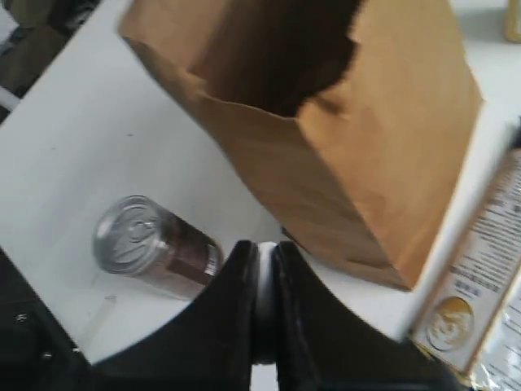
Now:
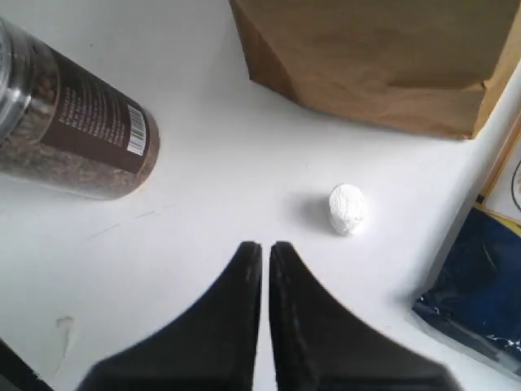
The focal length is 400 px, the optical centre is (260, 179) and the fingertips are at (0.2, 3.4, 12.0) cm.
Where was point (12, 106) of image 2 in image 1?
[159, 250]
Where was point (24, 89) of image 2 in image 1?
[165, 241]
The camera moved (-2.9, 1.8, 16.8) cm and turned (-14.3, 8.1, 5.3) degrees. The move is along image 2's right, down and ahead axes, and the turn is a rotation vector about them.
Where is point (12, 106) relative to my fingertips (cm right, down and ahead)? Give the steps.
Same point in image 1: (159, 250)
Lens distortion: small
Without the rotation = (159, 250) rotated by (14.3, -8.1, -5.3) degrees = (101, 162)
Disparity in x = 101 - 12 = 89 px
Pixels from centre = 101 - 260 = -159 px
Depth = (focal length * move right - pixels from centre * move ahead) / disparity = (400 * (-2.9) - (-159) * 16.8) / 89 = (-1160 - (-2671.2)) / 89 = 1511.2 / 89 = 17.0 cm
Right of the camera = (x - centre x) * depth / focal length = (12 - 260) * 17.0 / 400 = -10.5 cm
Down from the camera = (y - centre y) * depth / focal length = (106 - 179) * 17.0 / 400 = -3.1 cm
Offset = (right, down, depth) - fingertips = (-10.5, -3.1, 17.0) - (0.2, 3.4, 12.0) = (-10.7, -6.5, 5.0) cm
Between the fingers? no
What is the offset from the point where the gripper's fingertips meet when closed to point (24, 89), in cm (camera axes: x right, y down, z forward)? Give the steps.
Same point in image 1: (165, 241)
Lens distortion: small
Without the rotation = (165, 241) rotated by (14.3, -8.1, -5.3) degrees = (106, 153)
Disparity in x = 106 - 24 = 82 px
Pixels from centre = 106 - 260 = -154 px
Depth = (focal length * move right - pixels from centre * move ahead) / disparity = (400 * (-2.9) - (-154) * 16.8) / 82 = (-1160 - (-2587.2)) / 82 = 1427.2 / 82 = 17.4 cm
Right of the camera: about -10.1 cm
Down from the camera: about -3.9 cm
Offset = (right, down, depth) - fingertips = (-10.1, -3.9, 17.4) - (0.2, 3.4, 12.0) = (-10.3, -7.3, 5.4) cm
Between the fingers? no
